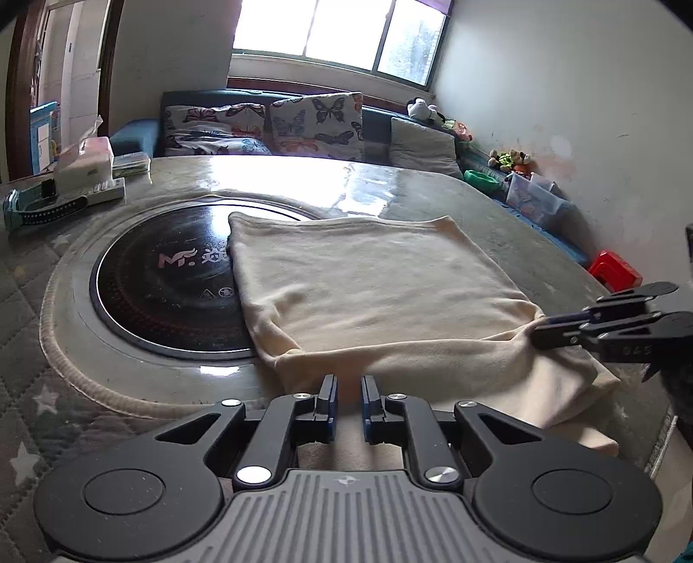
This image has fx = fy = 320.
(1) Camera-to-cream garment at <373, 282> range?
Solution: 283 millimetres
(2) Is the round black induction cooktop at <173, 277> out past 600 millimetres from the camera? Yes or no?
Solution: no
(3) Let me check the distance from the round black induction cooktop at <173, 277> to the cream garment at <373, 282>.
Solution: 172 millimetres
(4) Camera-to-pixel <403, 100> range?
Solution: 2701 millimetres
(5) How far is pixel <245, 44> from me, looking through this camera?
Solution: 1936 millimetres
